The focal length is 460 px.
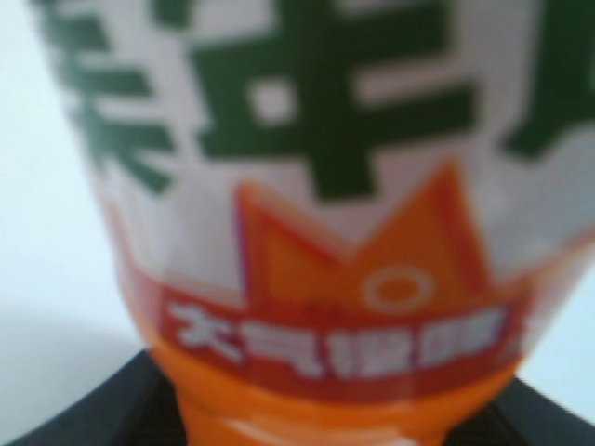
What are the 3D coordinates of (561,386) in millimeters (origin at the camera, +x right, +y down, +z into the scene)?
(109, 74, 190)

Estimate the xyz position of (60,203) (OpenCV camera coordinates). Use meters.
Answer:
(-0.114, -0.002, 0.221)

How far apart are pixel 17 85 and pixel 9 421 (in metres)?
0.190

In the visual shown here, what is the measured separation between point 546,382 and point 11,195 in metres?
0.254

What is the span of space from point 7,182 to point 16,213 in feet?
0.073

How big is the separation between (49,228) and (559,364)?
0.759 ft

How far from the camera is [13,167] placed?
9.20 inches

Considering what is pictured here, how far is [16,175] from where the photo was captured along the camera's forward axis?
23.1cm

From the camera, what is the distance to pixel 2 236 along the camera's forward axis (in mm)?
205

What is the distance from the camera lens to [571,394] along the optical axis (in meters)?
0.187

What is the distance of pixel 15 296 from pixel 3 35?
0.611 ft

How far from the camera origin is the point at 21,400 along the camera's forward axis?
162mm

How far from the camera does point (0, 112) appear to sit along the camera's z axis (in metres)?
0.257

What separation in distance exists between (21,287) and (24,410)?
0.052 meters

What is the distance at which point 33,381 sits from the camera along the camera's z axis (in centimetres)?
16.8

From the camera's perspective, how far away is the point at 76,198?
22.4cm

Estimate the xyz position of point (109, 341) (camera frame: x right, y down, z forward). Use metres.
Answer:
(-0.074, 0.052, 0.180)

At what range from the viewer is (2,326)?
179mm
